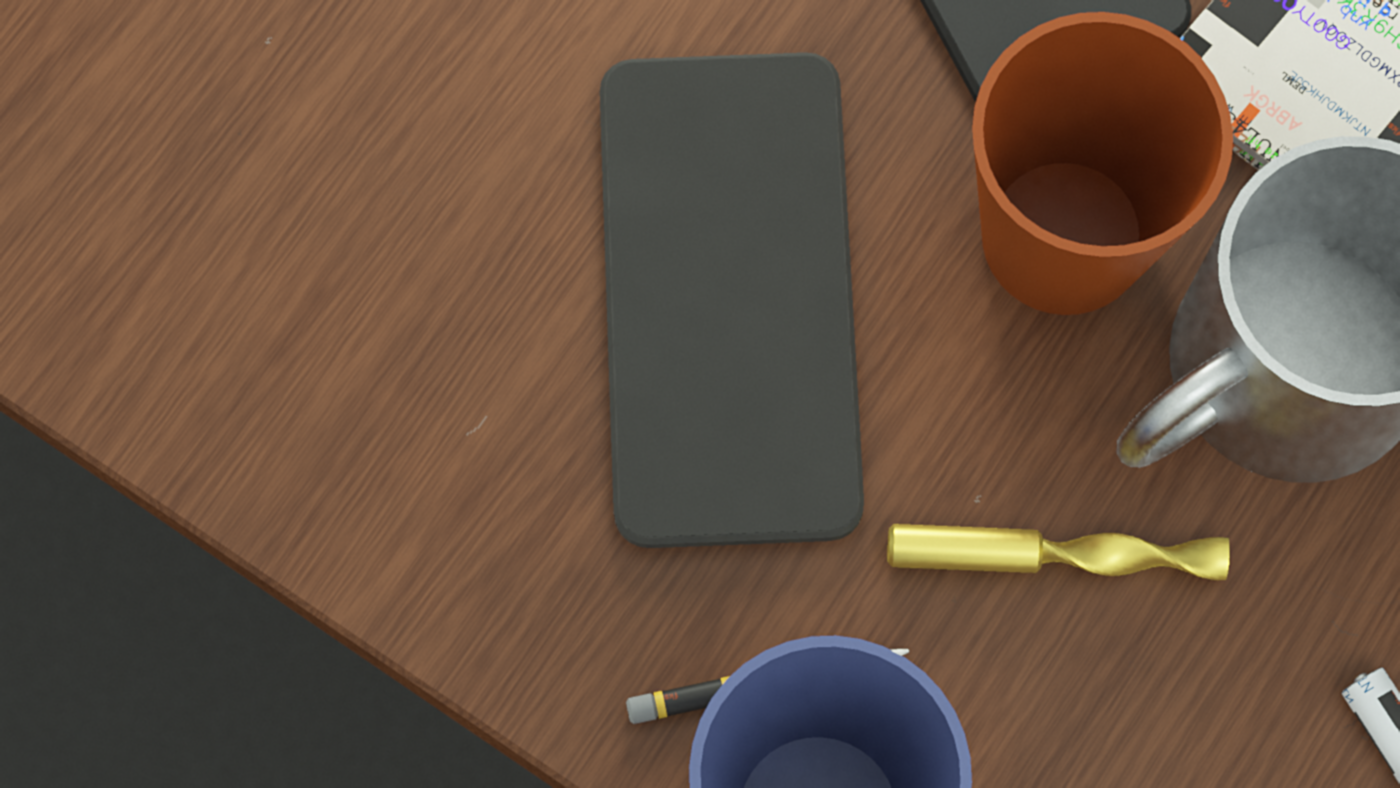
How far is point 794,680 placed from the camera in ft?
2.69

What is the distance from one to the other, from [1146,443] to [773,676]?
0.420 ft

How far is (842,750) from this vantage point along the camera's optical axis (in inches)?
34.38

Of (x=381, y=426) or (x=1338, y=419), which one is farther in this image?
(x=381, y=426)

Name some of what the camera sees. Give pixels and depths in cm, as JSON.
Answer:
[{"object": "phone", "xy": [729, 301], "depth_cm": 90.6}, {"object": "cup", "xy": [1094, 157], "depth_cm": 91.6}]

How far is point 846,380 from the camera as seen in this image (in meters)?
0.90

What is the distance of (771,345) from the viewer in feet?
2.96

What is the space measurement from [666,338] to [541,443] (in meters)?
0.05

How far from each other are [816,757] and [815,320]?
0.13 m

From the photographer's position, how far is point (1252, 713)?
34.66 inches

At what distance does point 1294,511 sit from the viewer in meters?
0.90

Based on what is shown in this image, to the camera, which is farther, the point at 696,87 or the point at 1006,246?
the point at 696,87

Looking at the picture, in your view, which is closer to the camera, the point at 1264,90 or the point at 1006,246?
the point at 1006,246

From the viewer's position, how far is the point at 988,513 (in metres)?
0.90

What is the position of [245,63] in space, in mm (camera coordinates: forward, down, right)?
(936, -105, -145)

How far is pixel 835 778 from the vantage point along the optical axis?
0.87m

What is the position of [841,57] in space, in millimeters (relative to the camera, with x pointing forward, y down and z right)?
(937, -107, 45)

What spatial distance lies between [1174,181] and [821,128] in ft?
0.37
